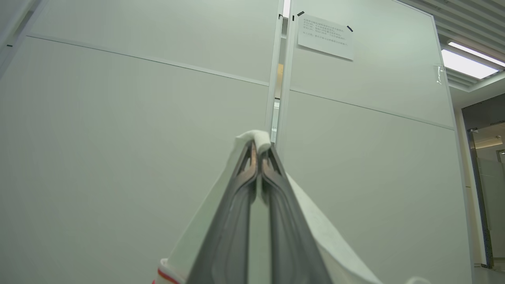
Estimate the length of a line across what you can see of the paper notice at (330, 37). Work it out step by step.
Physical size ≈ 29.0 cm
Endpoints: (297, 27), (353, 44)
Size in the image = √((353 − 297)² + (44 − 27)²) = 59 px
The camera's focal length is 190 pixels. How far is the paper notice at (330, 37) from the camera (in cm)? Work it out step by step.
Distance = focal length × physical size ÷ size in the image = 190 × 29.0 ÷ 59 = 93.4 cm
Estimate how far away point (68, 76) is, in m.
0.67
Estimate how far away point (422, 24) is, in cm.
106.3
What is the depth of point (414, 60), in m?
0.99
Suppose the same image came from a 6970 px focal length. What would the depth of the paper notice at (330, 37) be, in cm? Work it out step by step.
Distance = focal length × physical size ÷ size in the image = 6970 × 29.0 ÷ 59 = 3425.9 cm
